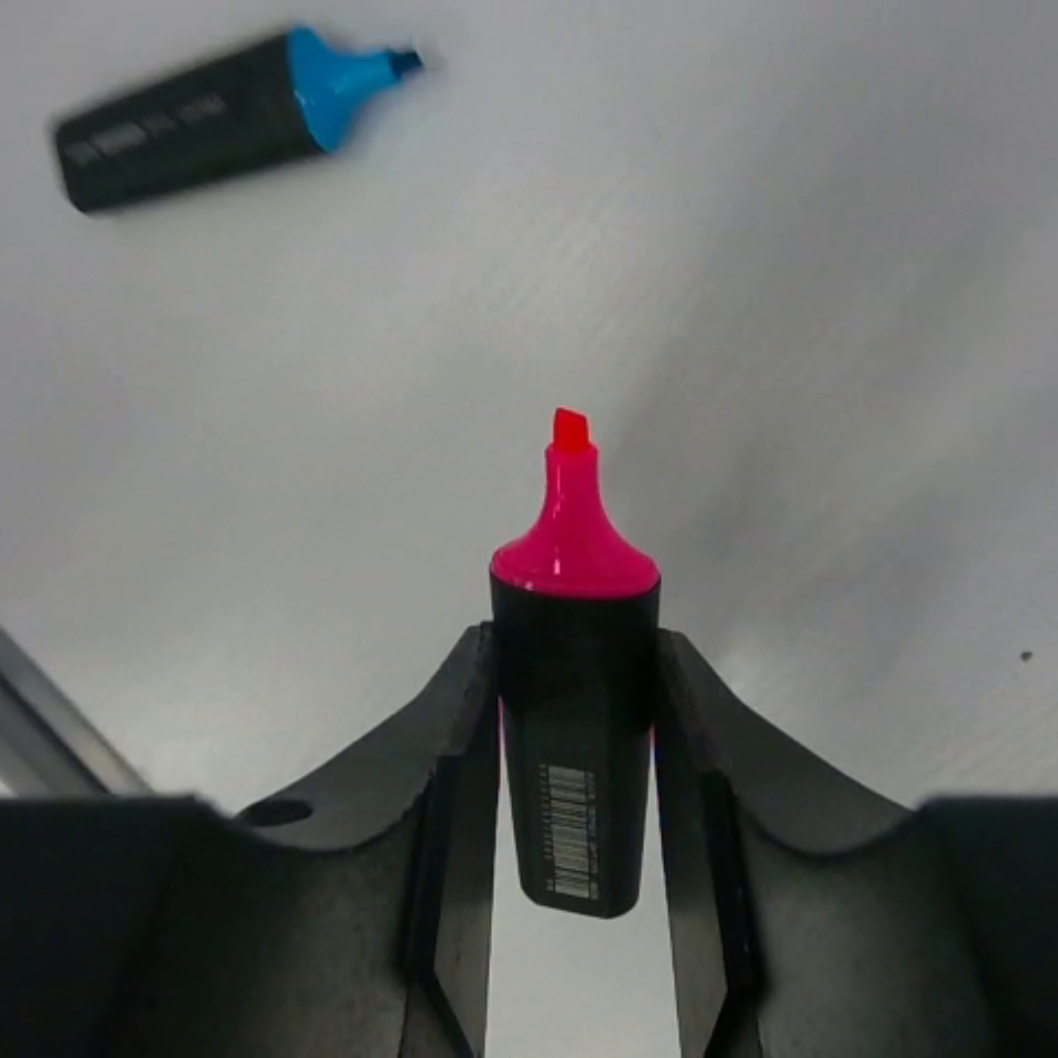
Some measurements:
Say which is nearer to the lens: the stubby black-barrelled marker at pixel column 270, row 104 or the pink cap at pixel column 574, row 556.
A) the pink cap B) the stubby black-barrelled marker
A) the pink cap

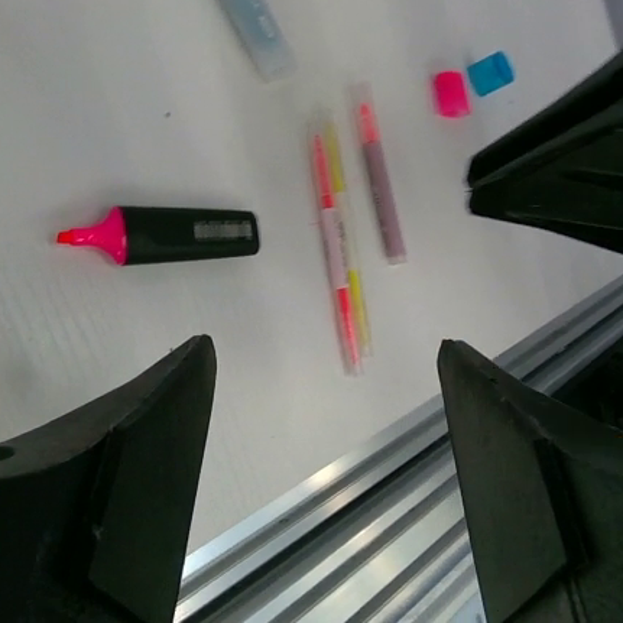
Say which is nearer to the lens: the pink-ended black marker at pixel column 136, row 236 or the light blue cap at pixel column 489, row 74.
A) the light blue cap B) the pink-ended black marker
B) the pink-ended black marker

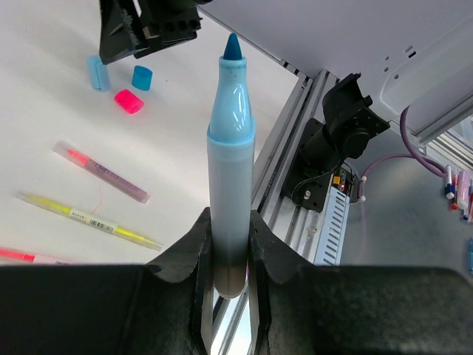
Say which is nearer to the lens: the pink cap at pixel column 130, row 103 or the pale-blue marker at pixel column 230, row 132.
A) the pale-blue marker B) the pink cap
A) the pale-blue marker

